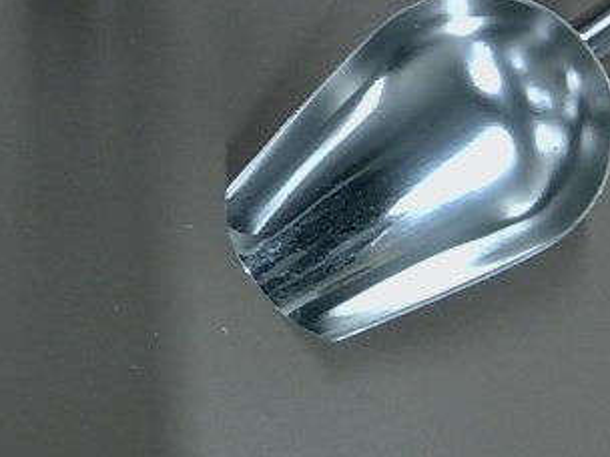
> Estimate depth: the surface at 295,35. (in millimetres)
361 millimetres
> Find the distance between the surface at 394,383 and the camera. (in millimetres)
365 millimetres
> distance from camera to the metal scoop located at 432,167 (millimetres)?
343 millimetres
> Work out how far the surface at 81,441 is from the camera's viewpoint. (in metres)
0.364 metres
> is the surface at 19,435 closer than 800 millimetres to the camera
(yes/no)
Yes
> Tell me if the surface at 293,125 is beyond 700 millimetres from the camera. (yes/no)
No
